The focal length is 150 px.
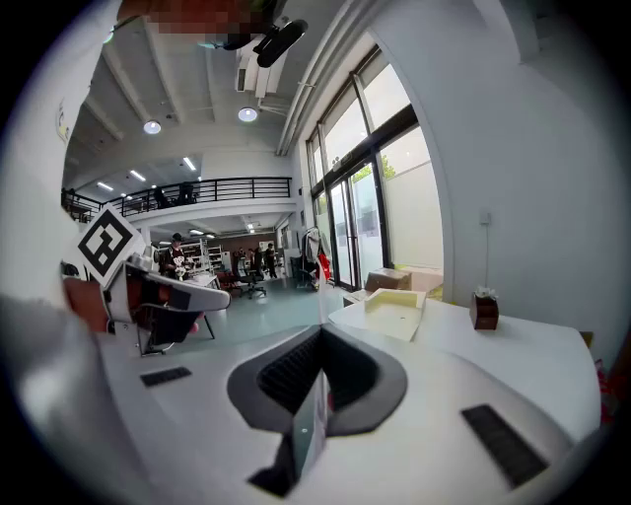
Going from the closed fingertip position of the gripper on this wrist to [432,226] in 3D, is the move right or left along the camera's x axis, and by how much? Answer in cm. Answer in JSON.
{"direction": "right", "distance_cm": 124.2}

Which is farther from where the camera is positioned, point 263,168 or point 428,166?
point 263,168

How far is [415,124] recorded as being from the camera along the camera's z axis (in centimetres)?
129.0

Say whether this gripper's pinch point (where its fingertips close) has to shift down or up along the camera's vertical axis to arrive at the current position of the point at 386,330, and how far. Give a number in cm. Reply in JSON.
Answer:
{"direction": "down", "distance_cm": 30.2}

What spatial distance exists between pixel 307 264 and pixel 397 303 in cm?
310.7

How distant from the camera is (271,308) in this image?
2.682 metres

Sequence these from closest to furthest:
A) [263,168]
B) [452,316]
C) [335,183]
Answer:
[452,316] < [335,183] < [263,168]

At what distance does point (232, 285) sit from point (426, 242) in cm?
463.7

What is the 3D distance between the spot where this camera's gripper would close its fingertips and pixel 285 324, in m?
2.310

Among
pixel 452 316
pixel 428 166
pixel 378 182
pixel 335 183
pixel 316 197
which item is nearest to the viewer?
pixel 452 316

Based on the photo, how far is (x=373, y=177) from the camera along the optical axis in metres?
2.144

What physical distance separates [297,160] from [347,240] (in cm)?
337.2

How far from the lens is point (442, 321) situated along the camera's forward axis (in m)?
0.548

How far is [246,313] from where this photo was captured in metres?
2.481

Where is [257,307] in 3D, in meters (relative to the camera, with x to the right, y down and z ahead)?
(-1.233, 1.146, 2.743)

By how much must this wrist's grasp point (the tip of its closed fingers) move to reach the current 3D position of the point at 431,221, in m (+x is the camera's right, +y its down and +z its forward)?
(1.233, -0.366, 1.290)

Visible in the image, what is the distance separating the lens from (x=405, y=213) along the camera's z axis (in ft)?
5.589

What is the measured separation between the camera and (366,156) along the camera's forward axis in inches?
85.00

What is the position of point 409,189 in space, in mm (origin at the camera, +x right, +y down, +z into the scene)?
(1114, -744, 1607)

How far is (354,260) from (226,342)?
2473 millimetres

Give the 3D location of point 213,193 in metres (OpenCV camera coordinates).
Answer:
(-3.628, -1.922, 4.289)

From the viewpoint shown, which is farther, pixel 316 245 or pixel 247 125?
pixel 247 125

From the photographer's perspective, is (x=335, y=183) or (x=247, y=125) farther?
(x=247, y=125)

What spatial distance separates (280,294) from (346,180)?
294.3cm

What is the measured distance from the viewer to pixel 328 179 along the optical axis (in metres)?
3.231

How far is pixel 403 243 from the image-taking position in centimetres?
178.7

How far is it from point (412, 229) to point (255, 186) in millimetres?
5016
